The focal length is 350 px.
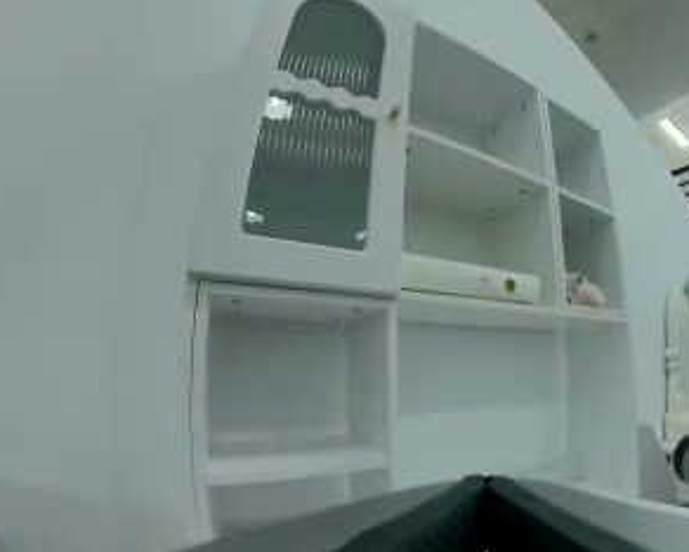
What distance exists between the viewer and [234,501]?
2.039 ft

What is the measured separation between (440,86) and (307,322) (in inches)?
27.05

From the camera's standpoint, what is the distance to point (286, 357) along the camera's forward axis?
71.9 cm

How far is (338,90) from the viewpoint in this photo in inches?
23.45

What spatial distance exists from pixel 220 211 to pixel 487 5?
56.60 inches

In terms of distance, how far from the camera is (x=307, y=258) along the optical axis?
1.680 feet

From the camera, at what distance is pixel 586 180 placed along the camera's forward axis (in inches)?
35.80

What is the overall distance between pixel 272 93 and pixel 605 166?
36.50 inches

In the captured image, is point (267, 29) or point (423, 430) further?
point (423, 430)

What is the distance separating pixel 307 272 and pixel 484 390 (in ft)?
1.957

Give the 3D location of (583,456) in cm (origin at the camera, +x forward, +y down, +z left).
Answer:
(80.0, 54.2, -66.3)

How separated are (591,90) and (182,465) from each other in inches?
82.08

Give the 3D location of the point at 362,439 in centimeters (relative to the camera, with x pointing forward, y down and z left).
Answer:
(61.5, 29.2, -1.9)

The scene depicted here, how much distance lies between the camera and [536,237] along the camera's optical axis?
2.451ft

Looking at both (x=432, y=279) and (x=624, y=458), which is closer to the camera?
(x=432, y=279)

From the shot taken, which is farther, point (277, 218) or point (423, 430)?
point (423, 430)

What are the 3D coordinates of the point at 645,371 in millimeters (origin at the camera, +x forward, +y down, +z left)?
(1055, 392, -1179)

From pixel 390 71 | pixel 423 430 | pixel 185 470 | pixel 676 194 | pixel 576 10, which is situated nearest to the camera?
pixel 185 470

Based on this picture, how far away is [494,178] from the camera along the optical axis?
745 millimetres

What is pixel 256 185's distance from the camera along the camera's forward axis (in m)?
0.519

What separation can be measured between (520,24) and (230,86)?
143.2 centimetres

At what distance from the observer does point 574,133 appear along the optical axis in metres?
0.912

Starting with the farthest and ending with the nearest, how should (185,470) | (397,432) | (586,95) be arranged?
(586,95) > (397,432) > (185,470)
